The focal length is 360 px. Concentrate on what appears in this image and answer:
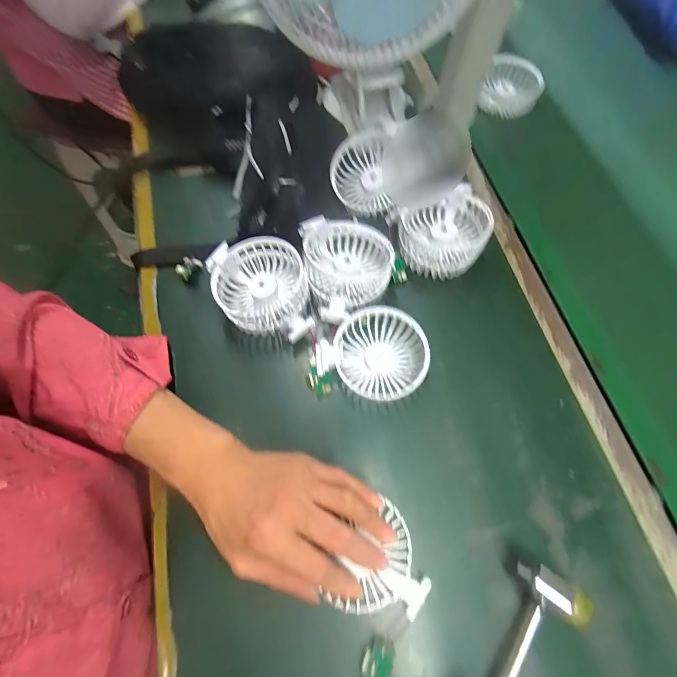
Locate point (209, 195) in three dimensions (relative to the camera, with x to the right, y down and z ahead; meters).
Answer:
(-0.163, -0.180, 0.457)

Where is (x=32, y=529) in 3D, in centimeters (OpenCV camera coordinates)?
(-18.7, 11.7, 22.2)

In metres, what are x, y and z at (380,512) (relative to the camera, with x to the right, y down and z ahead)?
(0.033, 0.138, 0.288)

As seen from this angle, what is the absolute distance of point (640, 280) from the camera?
0.853 metres

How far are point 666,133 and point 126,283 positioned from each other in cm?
154.5

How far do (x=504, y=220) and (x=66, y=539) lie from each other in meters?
0.505

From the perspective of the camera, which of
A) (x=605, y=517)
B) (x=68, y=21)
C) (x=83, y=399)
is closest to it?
(x=83, y=399)

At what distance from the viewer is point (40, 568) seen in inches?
8.56

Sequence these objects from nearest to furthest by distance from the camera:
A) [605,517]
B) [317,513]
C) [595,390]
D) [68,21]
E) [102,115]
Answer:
[317,513], [605,517], [595,390], [68,21], [102,115]

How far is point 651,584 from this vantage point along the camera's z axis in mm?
295

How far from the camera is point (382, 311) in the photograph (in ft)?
1.176

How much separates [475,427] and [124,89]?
65.6 centimetres

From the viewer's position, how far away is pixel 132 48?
478 mm

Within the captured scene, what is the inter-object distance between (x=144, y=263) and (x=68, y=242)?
1002 millimetres

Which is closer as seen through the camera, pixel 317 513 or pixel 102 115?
pixel 317 513

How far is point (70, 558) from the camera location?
0.234m

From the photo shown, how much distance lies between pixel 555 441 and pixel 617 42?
792mm

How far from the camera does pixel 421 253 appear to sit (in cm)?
37.3

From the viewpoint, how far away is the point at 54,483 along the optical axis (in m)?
0.249

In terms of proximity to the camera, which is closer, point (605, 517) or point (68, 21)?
point (605, 517)

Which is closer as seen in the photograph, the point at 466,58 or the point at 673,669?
the point at 673,669

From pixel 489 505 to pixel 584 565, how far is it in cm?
8.6

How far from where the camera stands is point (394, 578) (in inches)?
10.86
